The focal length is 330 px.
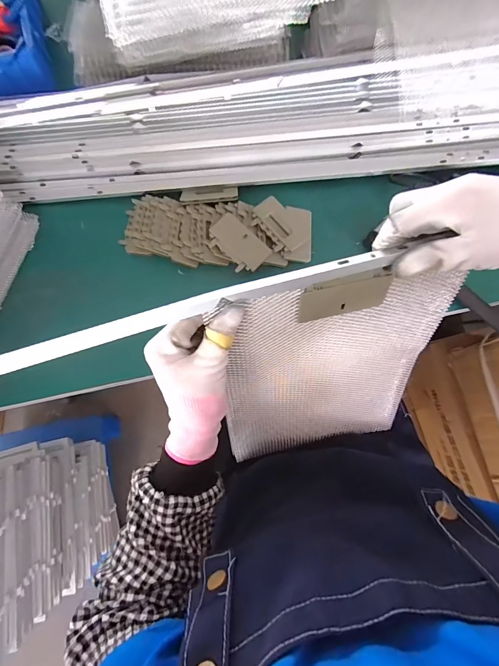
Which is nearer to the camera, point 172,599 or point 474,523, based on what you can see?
point 474,523

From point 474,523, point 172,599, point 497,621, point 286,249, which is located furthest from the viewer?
point 286,249

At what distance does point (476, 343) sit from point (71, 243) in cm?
73.5

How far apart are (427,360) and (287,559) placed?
0.656m

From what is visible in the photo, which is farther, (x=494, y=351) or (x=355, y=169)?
(x=494, y=351)

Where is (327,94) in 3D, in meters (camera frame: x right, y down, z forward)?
(0.114, -0.347, 0.482)

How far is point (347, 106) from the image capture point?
49.3cm

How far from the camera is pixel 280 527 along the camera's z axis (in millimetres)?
285

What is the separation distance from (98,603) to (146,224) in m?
0.441

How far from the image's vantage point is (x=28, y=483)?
59.4 cm

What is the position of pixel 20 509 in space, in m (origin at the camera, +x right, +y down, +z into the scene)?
(-0.384, 0.297, 0.555)

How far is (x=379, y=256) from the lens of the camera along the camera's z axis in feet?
0.902

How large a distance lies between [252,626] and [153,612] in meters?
0.127

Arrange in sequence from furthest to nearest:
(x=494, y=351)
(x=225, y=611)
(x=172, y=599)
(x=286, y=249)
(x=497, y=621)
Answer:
(x=494, y=351) > (x=286, y=249) > (x=172, y=599) > (x=225, y=611) > (x=497, y=621)

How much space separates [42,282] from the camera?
1.700 ft

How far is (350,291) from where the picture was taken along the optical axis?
29.7cm

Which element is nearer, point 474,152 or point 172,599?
point 172,599

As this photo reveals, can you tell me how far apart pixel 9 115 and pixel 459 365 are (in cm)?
87.5

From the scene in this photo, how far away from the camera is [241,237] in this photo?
1.538 feet

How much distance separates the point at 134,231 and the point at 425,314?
407 millimetres

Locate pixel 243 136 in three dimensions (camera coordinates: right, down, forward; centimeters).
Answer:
(-0.9, -30.0, 50.6)

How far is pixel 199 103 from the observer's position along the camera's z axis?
0.477 m

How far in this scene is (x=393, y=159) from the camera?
49.3cm
